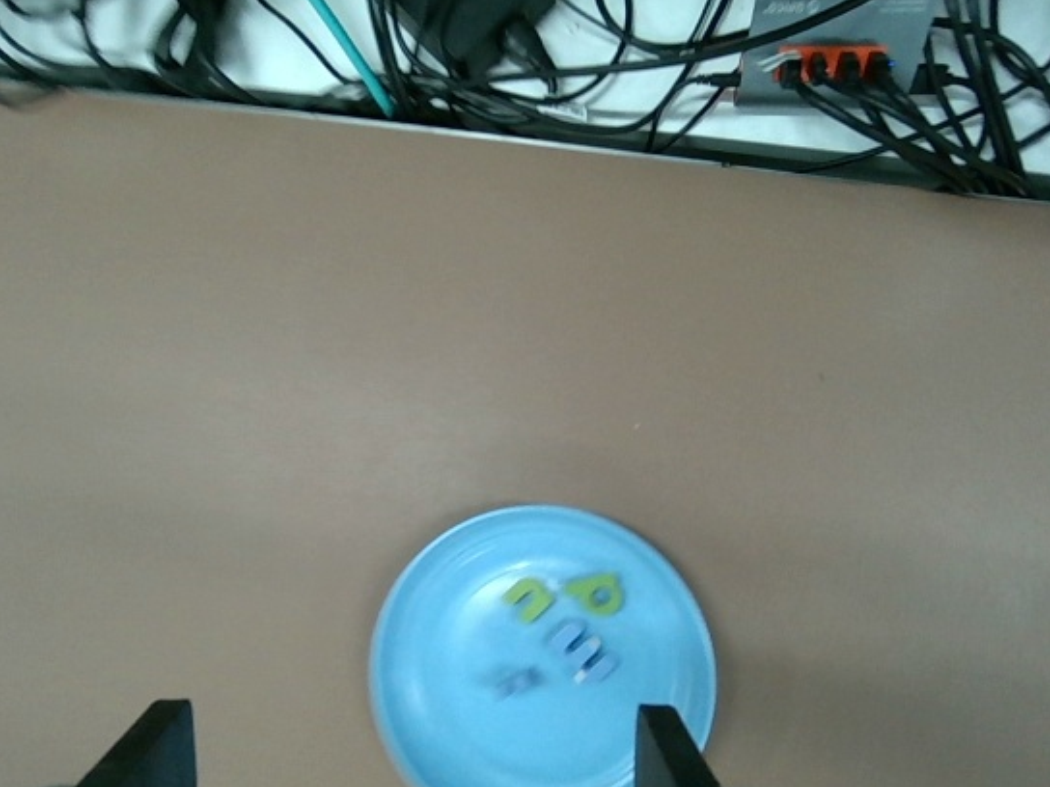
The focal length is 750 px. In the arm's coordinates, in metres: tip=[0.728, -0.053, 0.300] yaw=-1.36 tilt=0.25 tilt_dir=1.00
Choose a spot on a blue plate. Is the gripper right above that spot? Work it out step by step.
Blue plate: at (539, 620)
Where the gripper would land: (534, 607)
Gap right in the image ≈ 0.002 m
Gap up in the image ≈ -0.008 m
Image right, in the arm's axes = (cos(yaw), sin(yaw)) = (cos(-1.36), sin(-1.36)) = (0.209, -0.978)
Image up, in the arm's axes = (-sin(yaw), cos(yaw)) = (0.978, 0.209)
Move = gap right · image right + gap up · image up = 0.002 · (0.209, -0.978) + (-0.008) · (0.978, 0.209) = (-0.007, -0.004) m
Goal = tip + move = (0.728, -0.053) + (-0.007, -0.004) = (0.721, -0.057) m
Length of the move = √((-0.007)² + (-0.004)²) = 0.008 m
Lined up (within 0.02 m)? 0.008 < 0.02, so yes
